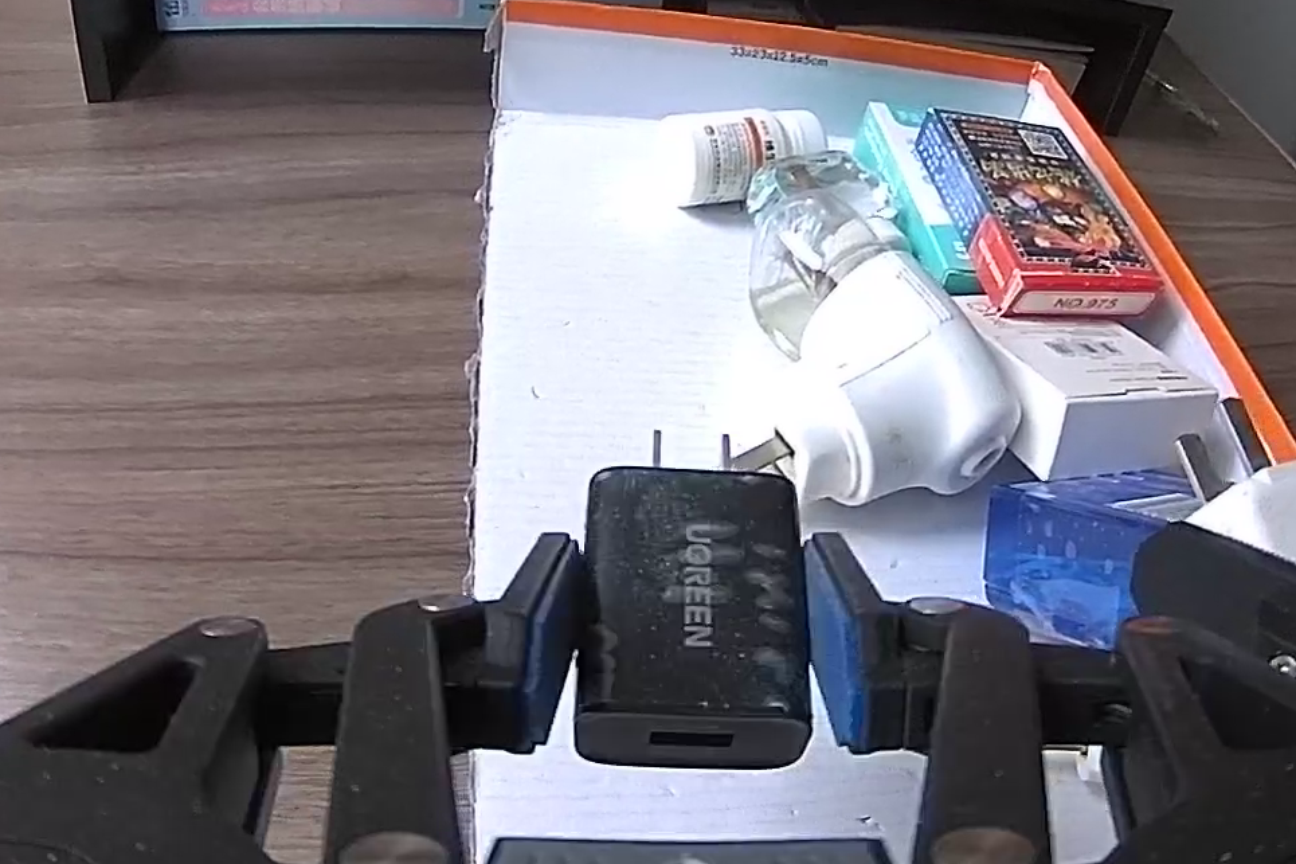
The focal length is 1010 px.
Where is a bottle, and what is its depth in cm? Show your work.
Position in the image: (715, 149)
Edges: (659, 163), (825, 147)
Size in the image = √((825 − 659)² + (163 − 147)²) = 167 px
Physical size ≈ 6.0 cm
Depth = focal length × physical size ÷ size in the image = 1010 × 6.0 ÷ 167 = 36.3 cm
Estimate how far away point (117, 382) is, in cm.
25.7
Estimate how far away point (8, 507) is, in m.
0.218
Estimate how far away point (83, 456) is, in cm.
23.6
